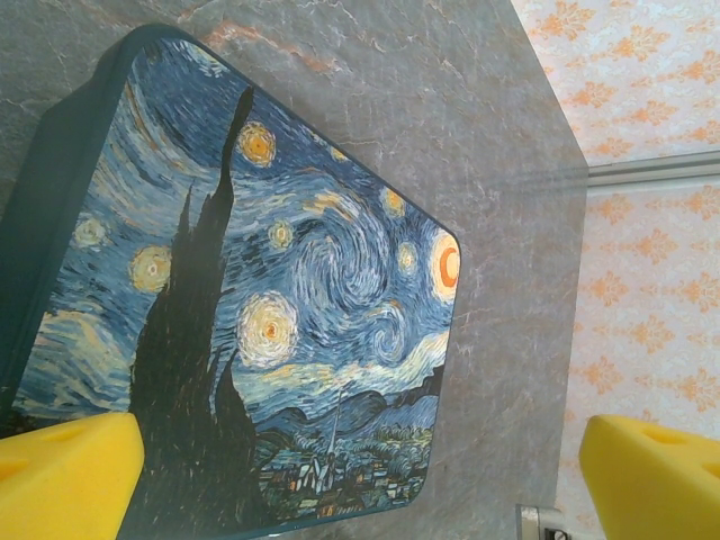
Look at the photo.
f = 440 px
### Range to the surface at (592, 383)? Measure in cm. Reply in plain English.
The photo places the surface at (592, 383) at a depth of 69.2 centimetres.

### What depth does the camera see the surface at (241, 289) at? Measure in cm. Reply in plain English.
The photo places the surface at (241, 289) at a depth of 12.5 centimetres.

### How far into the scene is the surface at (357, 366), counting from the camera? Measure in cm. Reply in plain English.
The photo places the surface at (357, 366) at a depth of 16.4 centimetres.

